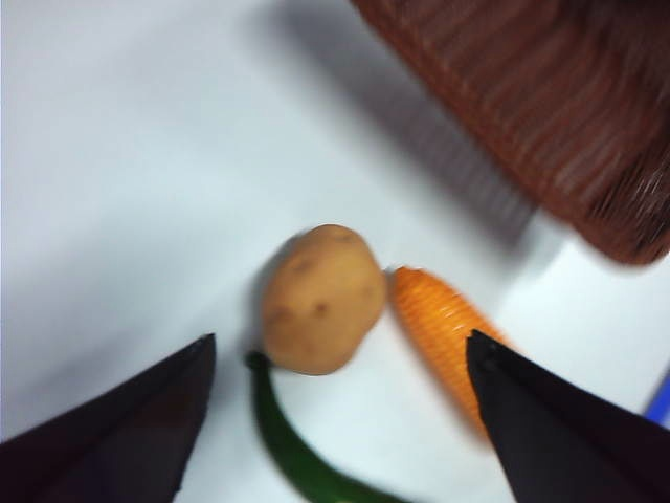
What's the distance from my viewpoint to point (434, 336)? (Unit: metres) roughly 0.286 m
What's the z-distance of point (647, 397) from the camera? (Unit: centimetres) roughly 35.1 cm
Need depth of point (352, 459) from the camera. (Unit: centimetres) roughly 28.5 cm
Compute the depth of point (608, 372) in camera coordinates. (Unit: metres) roughly 0.351 m
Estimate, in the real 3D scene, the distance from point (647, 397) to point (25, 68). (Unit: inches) roughly 19.5 in
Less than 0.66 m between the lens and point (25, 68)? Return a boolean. true
